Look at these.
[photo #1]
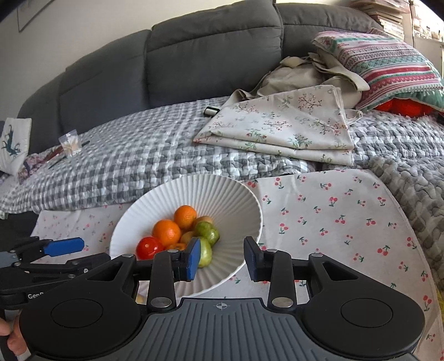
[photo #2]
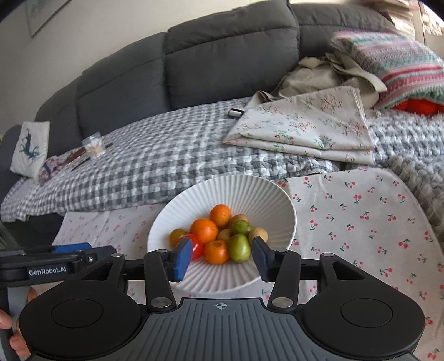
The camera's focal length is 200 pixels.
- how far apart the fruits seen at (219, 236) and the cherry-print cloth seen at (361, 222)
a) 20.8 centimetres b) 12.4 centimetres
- a)
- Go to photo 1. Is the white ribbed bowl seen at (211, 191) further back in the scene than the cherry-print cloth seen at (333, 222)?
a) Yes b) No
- a)
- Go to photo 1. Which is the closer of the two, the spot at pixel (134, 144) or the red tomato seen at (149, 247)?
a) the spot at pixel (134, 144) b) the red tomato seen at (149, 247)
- b)
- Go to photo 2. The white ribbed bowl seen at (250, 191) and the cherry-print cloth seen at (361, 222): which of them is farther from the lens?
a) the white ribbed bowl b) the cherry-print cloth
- a)
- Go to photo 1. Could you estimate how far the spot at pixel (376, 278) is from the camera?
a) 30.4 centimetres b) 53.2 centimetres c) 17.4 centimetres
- c)
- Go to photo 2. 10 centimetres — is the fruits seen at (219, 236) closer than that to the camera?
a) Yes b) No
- b)
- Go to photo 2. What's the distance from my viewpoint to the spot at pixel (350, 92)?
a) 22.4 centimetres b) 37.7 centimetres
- b)
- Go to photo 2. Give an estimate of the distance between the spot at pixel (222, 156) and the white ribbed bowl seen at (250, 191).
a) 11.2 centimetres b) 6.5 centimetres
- a)
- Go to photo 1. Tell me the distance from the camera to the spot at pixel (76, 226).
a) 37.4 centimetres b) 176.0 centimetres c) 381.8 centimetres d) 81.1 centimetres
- a)
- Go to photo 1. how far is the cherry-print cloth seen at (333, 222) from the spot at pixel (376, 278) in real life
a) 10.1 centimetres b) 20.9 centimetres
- a)
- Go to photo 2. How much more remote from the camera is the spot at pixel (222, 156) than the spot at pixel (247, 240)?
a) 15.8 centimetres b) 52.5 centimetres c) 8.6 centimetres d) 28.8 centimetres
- a)
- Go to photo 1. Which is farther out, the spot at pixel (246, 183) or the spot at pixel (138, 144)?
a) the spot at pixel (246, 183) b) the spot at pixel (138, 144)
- b)
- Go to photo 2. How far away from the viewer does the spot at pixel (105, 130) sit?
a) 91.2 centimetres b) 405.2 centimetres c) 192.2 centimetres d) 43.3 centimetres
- a)
